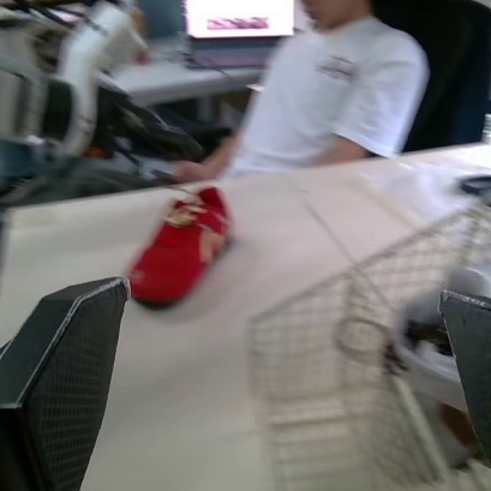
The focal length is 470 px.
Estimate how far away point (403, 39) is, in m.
0.921
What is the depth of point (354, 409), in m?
0.346
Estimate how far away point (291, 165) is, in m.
1.050
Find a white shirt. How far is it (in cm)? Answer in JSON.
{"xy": [352, 82], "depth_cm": 96.3}
